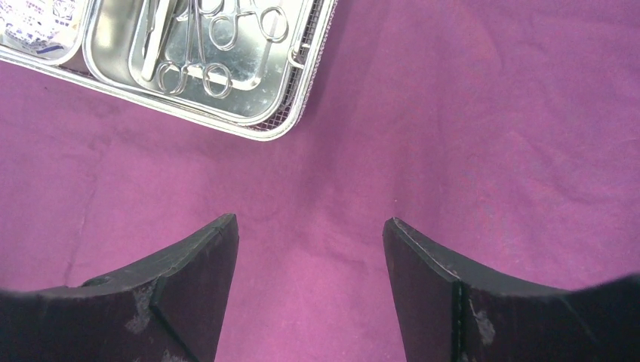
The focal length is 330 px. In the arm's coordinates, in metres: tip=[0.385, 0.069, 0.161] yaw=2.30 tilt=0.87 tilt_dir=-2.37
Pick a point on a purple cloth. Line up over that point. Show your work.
Purple cloth: pixel (465, 133)
Spot straight below the gripper: (319, 203)
Offset right in the image ≈ 0.128 m
Offset up in the image ≈ 0.062 m
Image right, in the arm's axes = (cos(yaw), sin(yaw)) = (cos(2.30), sin(2.30)) = (-0.666, 0.746)
Image up, in the arm's axes = (-sin(yaw), cos(yaw)) = (-0.746, -0.666)
Move = offset right * image right + offset up * image up = 0.128 * (-0.666, 0.746) + 0.062 * (-0.746, -0.666) = (-0.132, 0.054) m
Goal = tip + move = (0.385, 0.069) + (-0.132, 0.054) = (0.253, 0.123) m
Length of the move = sqrt((-0.132)^2 + 0.054^2) = 0.143 m
Already lined up (within 0.02 m)? 0.143 >= 0.02, so no
